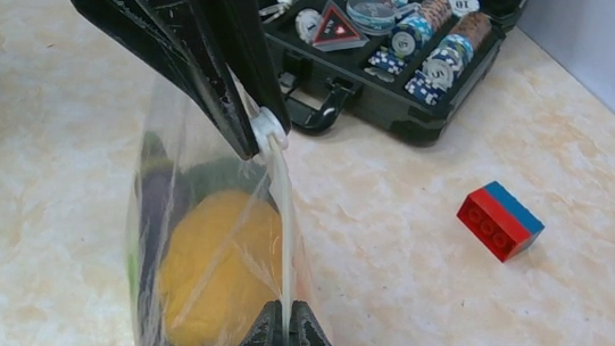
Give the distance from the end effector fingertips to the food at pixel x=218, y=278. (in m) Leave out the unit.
0.078
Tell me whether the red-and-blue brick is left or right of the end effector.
right
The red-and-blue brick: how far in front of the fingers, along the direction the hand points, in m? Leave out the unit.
0.217
